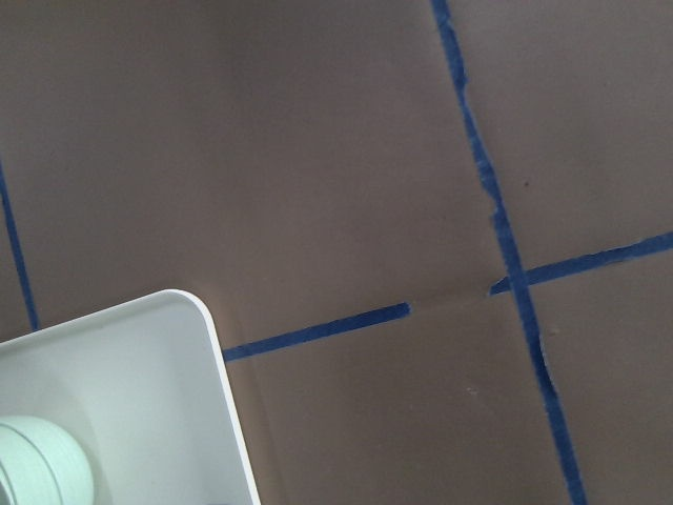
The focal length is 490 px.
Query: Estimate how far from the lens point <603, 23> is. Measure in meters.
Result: About 0.301 m.
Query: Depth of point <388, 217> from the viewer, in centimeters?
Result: About 34.1 cm.
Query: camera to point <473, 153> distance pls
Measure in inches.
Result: About 12.7 in.
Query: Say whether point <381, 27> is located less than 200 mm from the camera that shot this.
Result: No.
